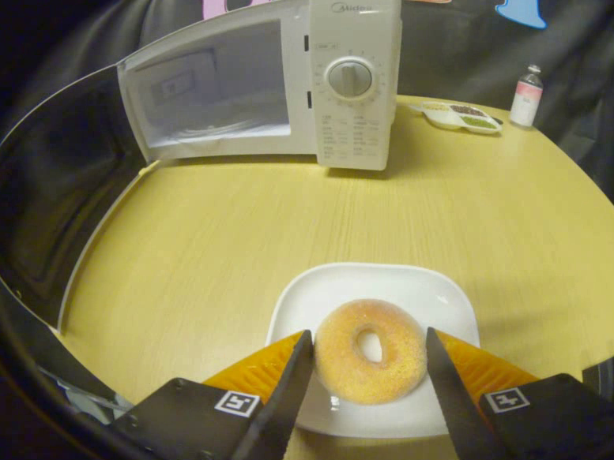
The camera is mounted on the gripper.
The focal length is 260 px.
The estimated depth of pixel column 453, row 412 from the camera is 6.4 centimetres.
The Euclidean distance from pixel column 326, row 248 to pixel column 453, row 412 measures 18.3 centimetres.
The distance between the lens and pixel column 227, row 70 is 27.4 centimetres.
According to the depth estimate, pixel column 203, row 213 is 29.9 centimetres from the camera.
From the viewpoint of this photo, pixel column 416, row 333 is 13.3 centimetres away.
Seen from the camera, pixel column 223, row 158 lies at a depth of 39.3 centimetres.
